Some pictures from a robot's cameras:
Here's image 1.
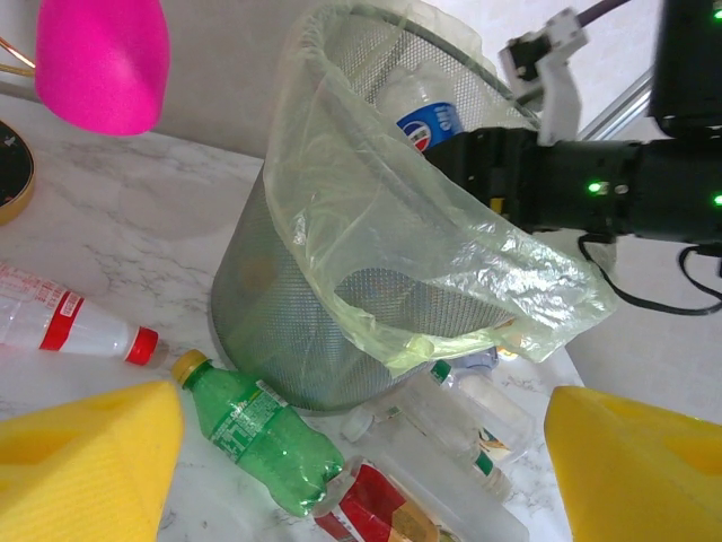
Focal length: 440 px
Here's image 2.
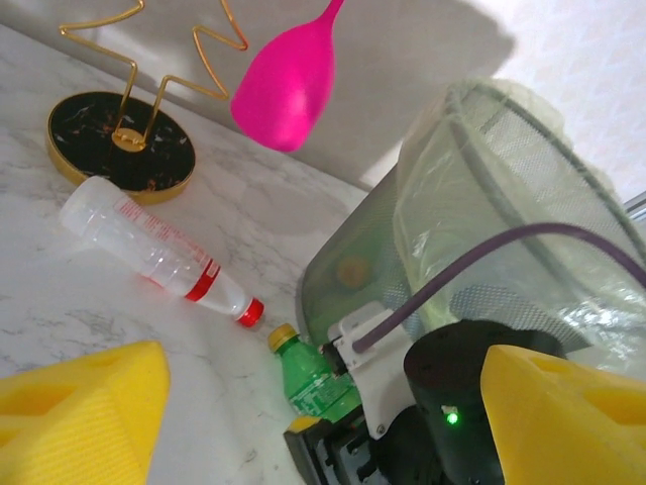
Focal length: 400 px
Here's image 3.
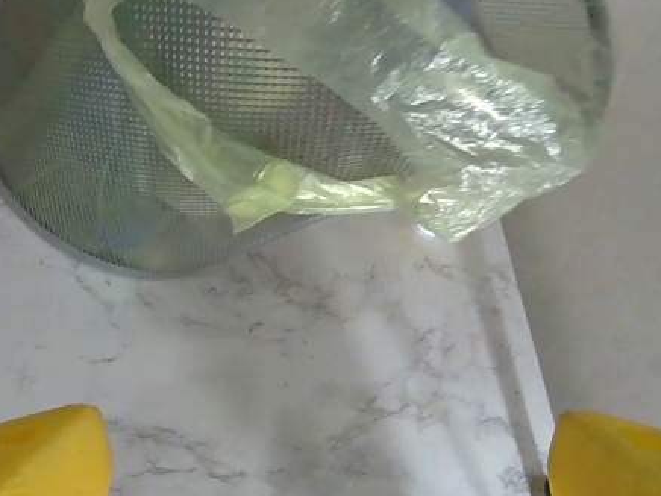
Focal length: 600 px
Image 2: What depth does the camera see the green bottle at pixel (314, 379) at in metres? 0.375 m
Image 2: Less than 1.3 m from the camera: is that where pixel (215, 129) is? yes
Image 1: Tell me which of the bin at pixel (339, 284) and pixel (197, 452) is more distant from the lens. pixel (197, 452)
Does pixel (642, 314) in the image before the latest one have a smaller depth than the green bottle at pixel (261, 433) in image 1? yes
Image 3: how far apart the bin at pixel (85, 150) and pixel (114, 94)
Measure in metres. 0.044 m
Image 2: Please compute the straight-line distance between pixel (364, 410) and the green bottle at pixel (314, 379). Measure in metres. 0.126 m
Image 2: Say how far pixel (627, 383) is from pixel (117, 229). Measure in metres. 0.367 m
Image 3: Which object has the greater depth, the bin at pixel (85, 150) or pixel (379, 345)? pixel (379, 345)
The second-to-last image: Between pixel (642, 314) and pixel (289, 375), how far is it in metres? 0.288 m
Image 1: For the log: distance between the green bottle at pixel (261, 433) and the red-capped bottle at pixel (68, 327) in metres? 0.164 m
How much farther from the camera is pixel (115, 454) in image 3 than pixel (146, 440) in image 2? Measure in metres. 0.263 m
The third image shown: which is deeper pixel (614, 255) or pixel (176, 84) pixel (614, 255)
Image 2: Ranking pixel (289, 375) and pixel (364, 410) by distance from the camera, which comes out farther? pixel (289, 375)
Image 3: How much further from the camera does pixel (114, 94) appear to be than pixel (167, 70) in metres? 0.045 m
